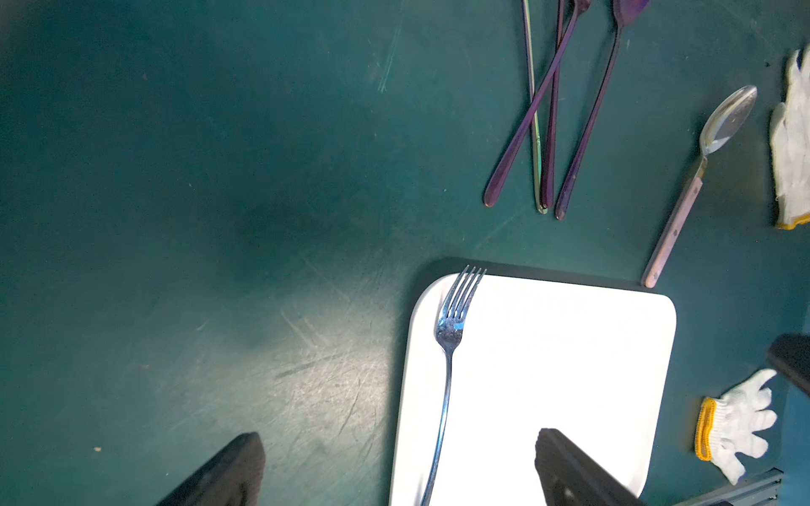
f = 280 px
Suppose the robot picks up the spoon at <696, 181>, then the silver fork at <448, 372>. Which way does its hand move between the picks, left or right? Answer: left
Loading items starting from the right side of the image, is the silver fork at <448, 372> loaded after or before the spoon at <696, 181>? Answer: after
